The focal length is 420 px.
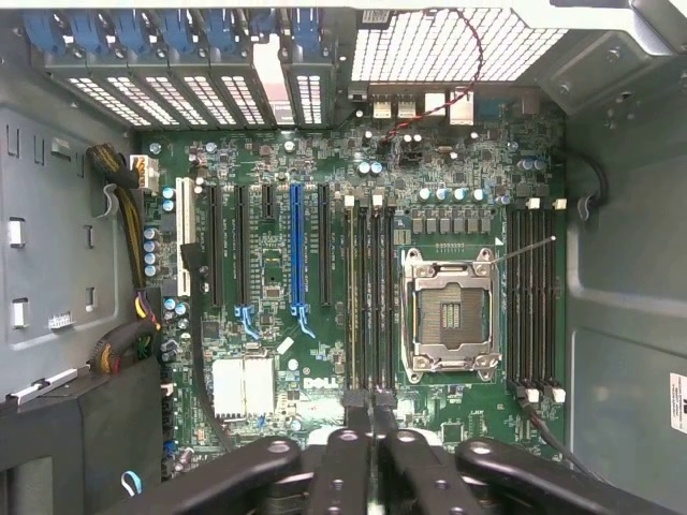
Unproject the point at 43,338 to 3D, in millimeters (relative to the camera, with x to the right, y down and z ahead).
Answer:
(-153, 39, 215)

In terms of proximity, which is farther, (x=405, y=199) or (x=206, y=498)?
(x=405, y=199)

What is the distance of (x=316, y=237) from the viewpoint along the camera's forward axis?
32.1 cm

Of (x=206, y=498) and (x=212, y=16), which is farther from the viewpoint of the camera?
(x=212, y=16)

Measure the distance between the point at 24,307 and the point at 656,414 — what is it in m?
0.344

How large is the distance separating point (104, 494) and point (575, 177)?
369mm

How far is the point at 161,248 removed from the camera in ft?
1.043

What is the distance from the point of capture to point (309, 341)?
1.061ft

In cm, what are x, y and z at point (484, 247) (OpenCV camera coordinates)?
(11.0, -1.2, 32.6)

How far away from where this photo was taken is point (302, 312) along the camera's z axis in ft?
1.014

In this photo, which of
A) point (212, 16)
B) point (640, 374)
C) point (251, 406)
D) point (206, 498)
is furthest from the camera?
point (251, 406)

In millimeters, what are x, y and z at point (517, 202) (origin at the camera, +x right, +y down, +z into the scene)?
(128, -44, 308)

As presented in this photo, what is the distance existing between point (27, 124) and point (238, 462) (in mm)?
207

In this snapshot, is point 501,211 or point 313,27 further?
point 501,211

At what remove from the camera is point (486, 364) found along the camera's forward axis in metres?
0.324

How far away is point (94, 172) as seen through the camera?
0.266 m

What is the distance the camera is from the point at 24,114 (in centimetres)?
20.4

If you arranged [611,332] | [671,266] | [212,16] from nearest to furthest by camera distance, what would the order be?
[212,16] < [671,266] < [611,332]

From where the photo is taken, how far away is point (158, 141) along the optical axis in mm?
317

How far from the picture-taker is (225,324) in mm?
322

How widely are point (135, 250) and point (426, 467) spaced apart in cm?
28.1

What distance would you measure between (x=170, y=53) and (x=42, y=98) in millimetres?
73

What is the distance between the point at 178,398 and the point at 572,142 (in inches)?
14.13
